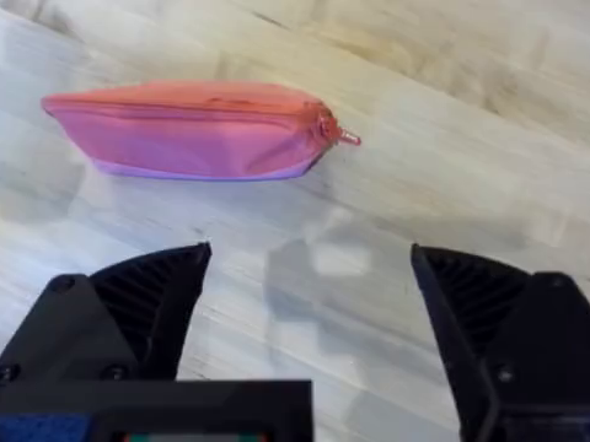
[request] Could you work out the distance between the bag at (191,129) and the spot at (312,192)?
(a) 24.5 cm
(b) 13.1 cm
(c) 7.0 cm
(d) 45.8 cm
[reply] b
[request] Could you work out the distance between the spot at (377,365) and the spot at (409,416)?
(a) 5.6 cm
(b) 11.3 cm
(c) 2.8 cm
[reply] a
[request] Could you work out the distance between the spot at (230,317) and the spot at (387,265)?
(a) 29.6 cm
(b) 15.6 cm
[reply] b
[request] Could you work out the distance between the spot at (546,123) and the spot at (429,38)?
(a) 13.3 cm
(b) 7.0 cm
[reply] a
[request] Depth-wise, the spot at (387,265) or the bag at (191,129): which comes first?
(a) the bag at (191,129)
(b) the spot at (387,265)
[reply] a
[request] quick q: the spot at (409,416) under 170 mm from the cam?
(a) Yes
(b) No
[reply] b
